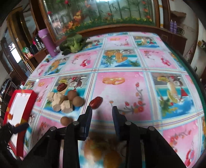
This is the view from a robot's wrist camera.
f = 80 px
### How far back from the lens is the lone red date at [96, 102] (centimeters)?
15.4 cm

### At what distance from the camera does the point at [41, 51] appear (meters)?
1.057 m

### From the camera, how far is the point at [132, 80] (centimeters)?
18.1 cm

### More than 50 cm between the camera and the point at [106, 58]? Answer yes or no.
no

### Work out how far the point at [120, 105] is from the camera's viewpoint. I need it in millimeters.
149 mm

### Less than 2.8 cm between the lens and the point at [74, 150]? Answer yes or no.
no

